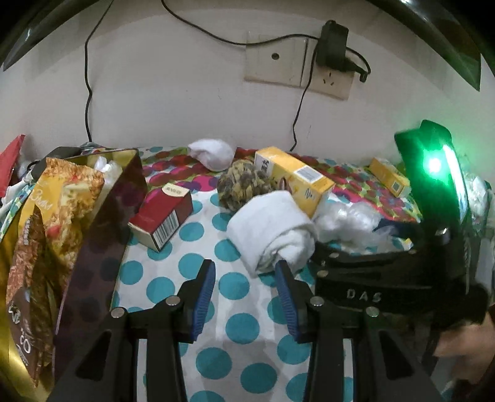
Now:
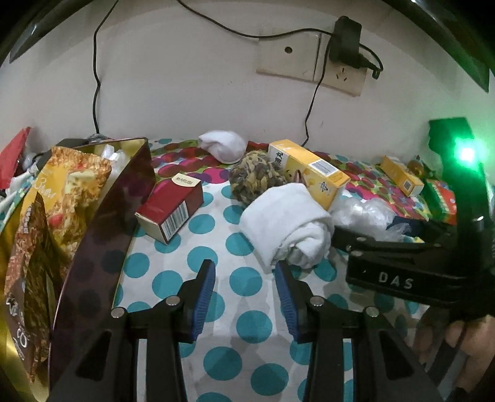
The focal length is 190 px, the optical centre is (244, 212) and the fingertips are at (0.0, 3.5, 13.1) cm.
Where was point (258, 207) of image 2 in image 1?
[243, 215]
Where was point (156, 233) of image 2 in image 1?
[148, 241]
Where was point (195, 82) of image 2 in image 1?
[183, 90]
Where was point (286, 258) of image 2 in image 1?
[271, 264]
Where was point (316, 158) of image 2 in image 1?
[302, 165]
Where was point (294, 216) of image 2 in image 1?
[276, 224]
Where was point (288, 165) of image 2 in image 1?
[274, 172]
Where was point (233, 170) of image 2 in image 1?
[220, 180]
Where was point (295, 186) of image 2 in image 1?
[279, 194]
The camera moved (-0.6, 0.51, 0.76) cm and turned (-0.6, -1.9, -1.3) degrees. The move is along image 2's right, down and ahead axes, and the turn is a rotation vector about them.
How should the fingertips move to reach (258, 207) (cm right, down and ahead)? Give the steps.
Same point in image 1: (243, 215)
Lens distortion: small
With the camera's turn undone = (243, 215) rotated by (0.6, 1.9, 1.3) degrees = (249, 213)
Parallax in x = 249 - 258 = -9 px, too small to triangulate
Estimated depth ≈ 14.6 cm
Right of the camera = (x - centre x) * depth / focal length = (258 - 244) * 14.6 / 190 = 1.1 cm
Down from the camera = (y - centre y) * depth / focal length = (207 - 212) * 14.6 / 190 = -0.4 cm
From the fingertips = (right, down, depth) - fingertips = (1.1, -0.4, 14.6) - (0.0, 3.5, 13.1) = (1.1, -3.9, 1.5) cm
If I closed now, would that point be between the fingertips? no
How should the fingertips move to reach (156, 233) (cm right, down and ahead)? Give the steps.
Same point in image 1: (148, 241)
Lens distortion: too large to triangulate
Estimated depth ≈ 14.4 cm
Right of the camera ≈ -7.2 cm
Down from the camera ≈ 1.7 cm
From the fingertips = (right, down, depth) - fingertips = (-7.2, 1.7, 14.4) - (0.0, 3.5, 13.1) = (-7.2, -1.8, 1.3) cm
If I closed now, would that point be between the fingertips? no
